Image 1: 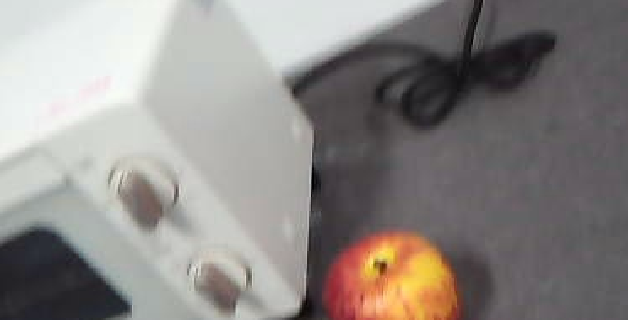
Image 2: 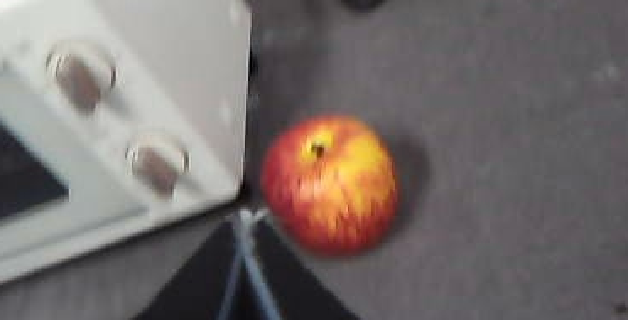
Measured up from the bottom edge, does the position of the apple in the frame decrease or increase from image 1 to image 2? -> Increase.
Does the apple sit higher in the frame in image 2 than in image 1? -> Yes.
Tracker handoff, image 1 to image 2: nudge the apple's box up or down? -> Up.
